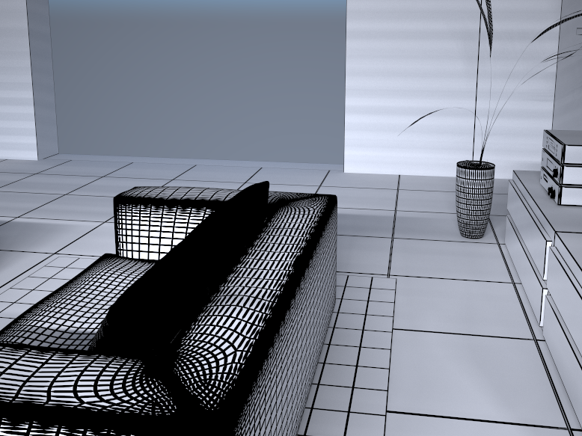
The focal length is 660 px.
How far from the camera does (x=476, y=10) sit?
5.06 meters

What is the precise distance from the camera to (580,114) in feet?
14.3

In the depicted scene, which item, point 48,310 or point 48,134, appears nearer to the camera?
point 48,310

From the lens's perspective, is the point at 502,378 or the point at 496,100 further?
the point at 496,100

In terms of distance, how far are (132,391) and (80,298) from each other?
1.10 meters

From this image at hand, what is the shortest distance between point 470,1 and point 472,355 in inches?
135

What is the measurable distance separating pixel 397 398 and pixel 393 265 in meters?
1.27

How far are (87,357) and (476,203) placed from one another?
281 cm

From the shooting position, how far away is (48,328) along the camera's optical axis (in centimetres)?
207

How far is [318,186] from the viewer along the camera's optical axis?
5.13 m

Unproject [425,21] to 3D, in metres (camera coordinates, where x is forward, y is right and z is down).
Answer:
(5.15, 1.08, -1.58)

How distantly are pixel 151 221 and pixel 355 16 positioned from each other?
3.26 metres

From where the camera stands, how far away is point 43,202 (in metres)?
4.69

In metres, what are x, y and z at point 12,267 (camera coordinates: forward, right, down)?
(3.45, -1.43, 0.25)

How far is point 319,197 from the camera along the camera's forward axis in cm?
265

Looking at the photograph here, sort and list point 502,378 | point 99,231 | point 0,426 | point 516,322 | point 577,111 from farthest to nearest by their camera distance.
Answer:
point 577,111 → point 99,231 → point 516,322 → point 502,378 → point 0,426

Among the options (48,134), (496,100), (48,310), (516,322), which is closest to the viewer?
(48,310)

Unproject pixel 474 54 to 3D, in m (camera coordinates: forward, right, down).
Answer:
(5.15, 1.47, -1.30)

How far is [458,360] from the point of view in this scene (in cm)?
251

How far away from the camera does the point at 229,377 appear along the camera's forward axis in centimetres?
132

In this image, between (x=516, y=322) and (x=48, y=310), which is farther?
(x=516, y=322)

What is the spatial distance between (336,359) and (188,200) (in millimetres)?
831

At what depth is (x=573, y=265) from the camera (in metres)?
2.24
